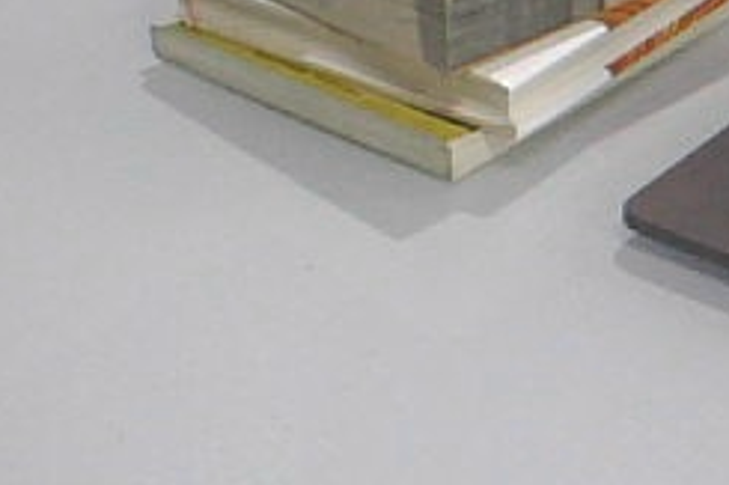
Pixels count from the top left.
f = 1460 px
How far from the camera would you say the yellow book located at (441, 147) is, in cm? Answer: Approximately 49.2 cm
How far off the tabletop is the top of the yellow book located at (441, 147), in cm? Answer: Approximately 1.7 cm
